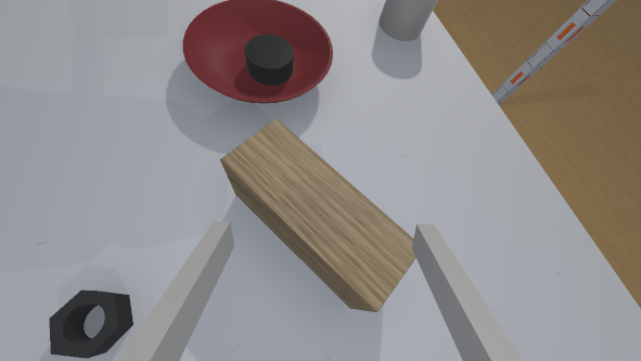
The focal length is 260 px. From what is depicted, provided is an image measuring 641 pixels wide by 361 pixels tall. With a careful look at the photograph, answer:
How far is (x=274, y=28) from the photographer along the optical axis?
27.6 cm

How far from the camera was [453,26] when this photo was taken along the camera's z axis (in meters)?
1.897

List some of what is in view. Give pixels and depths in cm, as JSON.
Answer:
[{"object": "cap", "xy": [269, 60], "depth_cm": 23.7}, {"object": "block", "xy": [320, 216], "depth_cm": 14.7}, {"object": "nut", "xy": [74, 322], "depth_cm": 15.2}, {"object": "cylinder", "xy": [407, 12], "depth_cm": 28.1}, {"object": "bowl", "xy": [229, 37], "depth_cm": 26.4}]

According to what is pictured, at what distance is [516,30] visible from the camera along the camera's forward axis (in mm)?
1984

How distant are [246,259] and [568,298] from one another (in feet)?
0.841

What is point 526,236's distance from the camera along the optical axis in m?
0.226

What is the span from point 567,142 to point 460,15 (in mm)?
1166

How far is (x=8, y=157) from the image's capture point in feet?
0.637

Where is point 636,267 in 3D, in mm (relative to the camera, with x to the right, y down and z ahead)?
(1563, 431, 1283)

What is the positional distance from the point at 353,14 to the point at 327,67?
0.131 metres

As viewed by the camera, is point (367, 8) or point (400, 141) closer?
point (400, 141)

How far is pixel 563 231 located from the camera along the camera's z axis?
233mm

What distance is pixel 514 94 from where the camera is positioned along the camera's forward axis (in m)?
1.685

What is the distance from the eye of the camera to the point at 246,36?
0.271 m

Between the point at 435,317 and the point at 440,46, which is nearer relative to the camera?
the point at 435,317

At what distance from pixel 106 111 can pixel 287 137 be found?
0.171m

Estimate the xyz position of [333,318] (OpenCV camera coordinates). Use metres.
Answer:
(0.008, 0.095, 0.179)

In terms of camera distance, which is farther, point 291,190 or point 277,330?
point 277,330
